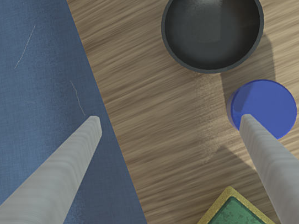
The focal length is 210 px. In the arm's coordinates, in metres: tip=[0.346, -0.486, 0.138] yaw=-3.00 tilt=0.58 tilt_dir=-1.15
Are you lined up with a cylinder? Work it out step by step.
Cylinder: at (263, 106)
Going straight down, the gripper lands at: (182, 119)
Error right in the picture ≈ 0.061 m
Error up in the picture ≈ 0.011 m
Picture right, in the arm's axes = (cos(yaw), sin(yaw)) = (cos(-3.00), sin(-3.00)) = (-0.990, -0.141)
Picture up, in the arm's axes = (-sin(yaw), cos(yaw)) = (0.141, -0.990)
Move = error right * picture right + error up * picture up = 0.061 * (-0.990, -0.141) + 0.011 * (0.141, -0.990) = (-0.059, -0.019) m
Goal = tip + move = (0.346, -0.486) + (-0.059, -0.019) = (0.287, -0.505) m
Distance to move = sqrt((-0.059)^2 + (-0.019)^2) = 0.062 m
Lined up (within 0.02 m)? 0.062 >= 0.02, so no
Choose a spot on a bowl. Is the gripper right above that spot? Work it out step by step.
Bowl: at (212, 24)
Going straight down, the gripper lands at: (182, 119)
Error right in the picture ≈ 0.029 m
Error up in the picture ≈ 0.085 m
Picture right, in the arm's axes = (cos(yaw), sin(yaw)) = (cos(-3.00), sin(-3.00)) = (-0.990, -0.141)
Picture up, in the arm's axes = (-sin(yaw), cos(yaw)) = (0.141, -0.990)
Move = error right * picture right + error up * picture up = 0.029 * (-0.990, -0.141) + 0.085 * (0.141, -0.990) = (-0.017, -0.088) m
Goal = tip + move = (0.346, -0.486) + (-0.017, -0.088) = (0.329, -0.574) m
Distance to move = sqrt((-0.017)^2 + (-0.088)^2) = 0.090 m
Lined up (within 0.02 m)? 0.090 >= 0.02, so no
